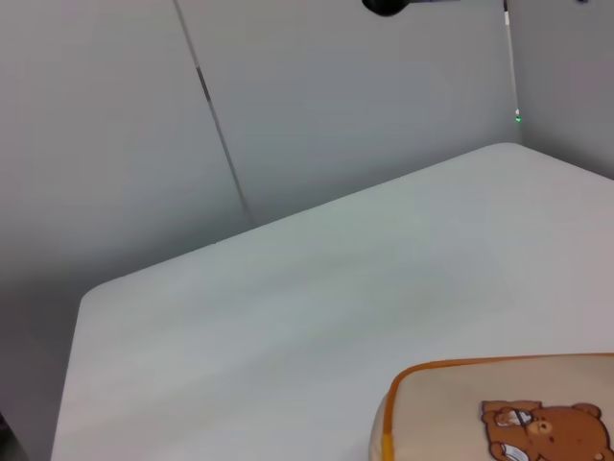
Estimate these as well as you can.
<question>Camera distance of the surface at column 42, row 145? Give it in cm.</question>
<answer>Approximately 67.4 centimeters</answer>
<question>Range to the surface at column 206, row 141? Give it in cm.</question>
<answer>Approximately 72.4 centimeters</answer>
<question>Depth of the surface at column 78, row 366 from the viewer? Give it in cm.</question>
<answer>Approximately 55.7 centimeters</answer>
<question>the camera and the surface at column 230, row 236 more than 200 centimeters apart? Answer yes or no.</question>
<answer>No</answer>
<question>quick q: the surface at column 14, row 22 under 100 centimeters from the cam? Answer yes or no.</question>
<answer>Yes</answer>
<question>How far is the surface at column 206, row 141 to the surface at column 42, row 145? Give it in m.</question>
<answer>Approximately 0.185 meters</answer>
